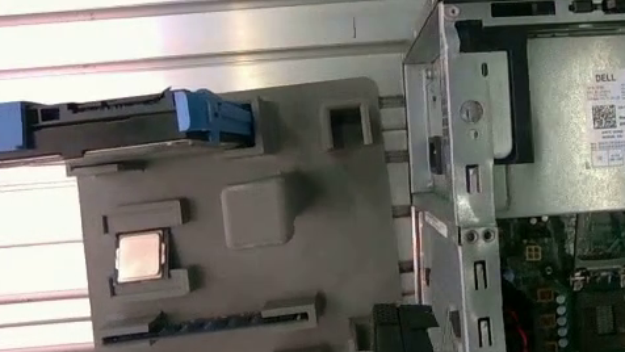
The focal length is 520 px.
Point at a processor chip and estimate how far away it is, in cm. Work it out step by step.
Pixel: (139, 252)
Opposite edges: (138, 232), (143, 280)
Size in pixels = √((143 - 138)² + (280 - 232)²) = 48 px
Actual size ≈ 3.3 cm
Distance from the camera = focal length × actual size / size in pixels = 520 × 3.3 / 48 = 35.8 cm
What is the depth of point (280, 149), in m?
0.37
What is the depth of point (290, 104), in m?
0.37
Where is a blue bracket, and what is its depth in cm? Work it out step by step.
Pixel: (204, 112)
Opposite edges: (212, 92), (212, 142)
Size in pixels = 142 - 92 = 50 px
Actual size ≈ 2.3 cm
Distance from the camera = focal length × actual size / size in pixels = 520 × 2.3 / 50 = 23.9 cm
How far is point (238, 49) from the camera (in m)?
0.38
